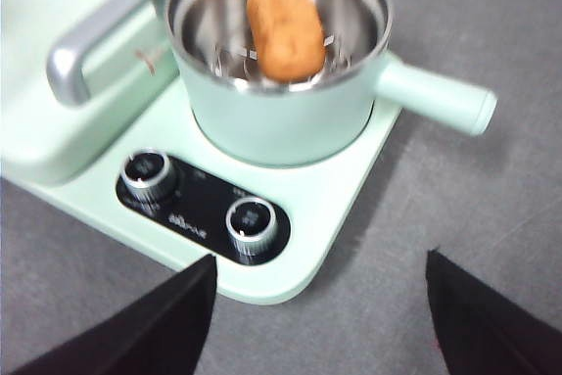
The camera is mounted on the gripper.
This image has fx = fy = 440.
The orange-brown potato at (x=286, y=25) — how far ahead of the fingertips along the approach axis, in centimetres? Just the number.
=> 21.4
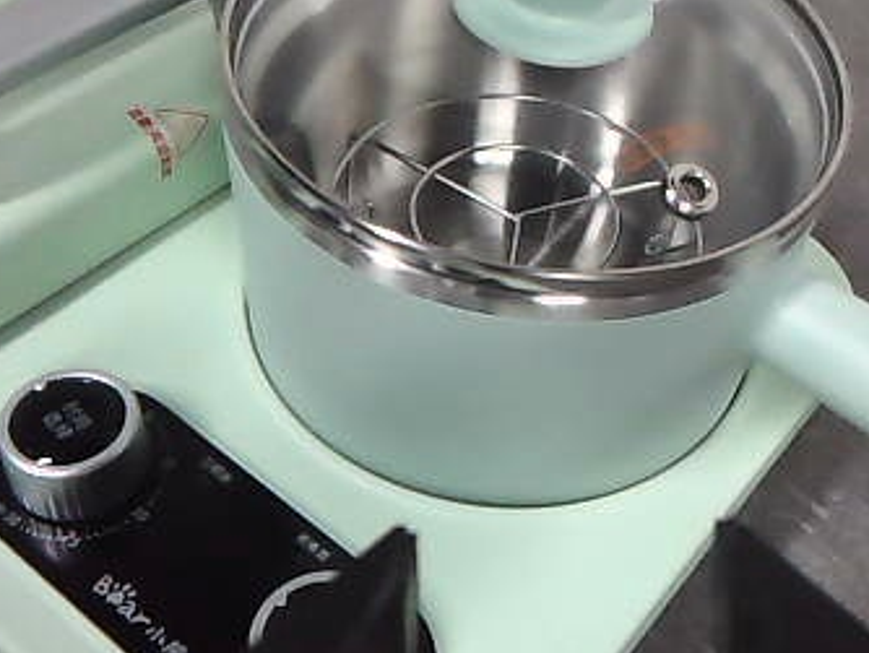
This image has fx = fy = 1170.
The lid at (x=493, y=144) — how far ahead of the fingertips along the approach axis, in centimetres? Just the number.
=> 23.3
